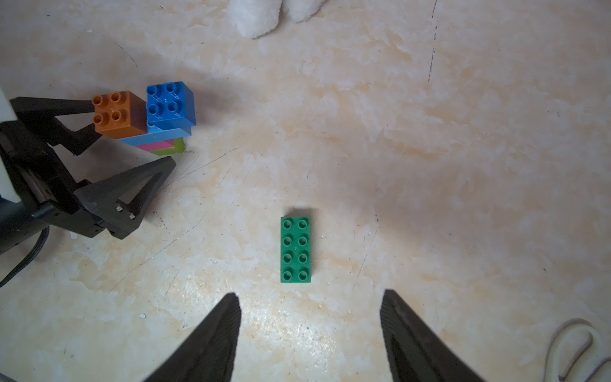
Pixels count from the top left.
To get the lime green square brick seen at [176, 147] out of the picture by the shortest sideways route, do I slide it right or left?
[a] right
[b] left
b

If someone meant to list the dark green eight-stud brick seen at [295, 250] and the dark blue square seen at [170, 104] from left to right but mistakenly went right to left, which would they name first, the dark blue square seen at [170, 104] or the dark green eight-stud brick seen at [295, 250]?
[a] the dark green eight-stud brick
[b] the dark blue square
a

If you swept your eyes down from the top edge of the picture, which of the orange square seen at [114, 114] or the dark green eight-stud brick seen at [295, 250] would you come to first?
[a] the orange square
[b] the dark green eight-stud brick
a

With pixel rows counted downward from the top edge, which has the smaller row number, the dark green eight-stud brick seen at [295, 250] or the longer light blue brick seen at [155, 135]?
[a] the dark green eight-stud brick
[b] the longer light blue brick
b

If the arm adds an item to the left end of the row formed by the dark green eight-stud brick seen at [295, 250] and the orange square seen at [114, 114], which one does it go next to, the orange square seen at [114, 114] or the dark green eight-stud brick seen at [295, 250]?
[a] the dark green eight-stud brick
[b] the orange square
b

If this image were projected onto a see-through screen, is the dark blue square seen at [170, 104] on the left or right for viewers behind the screen?
[a] left
[b] right
b

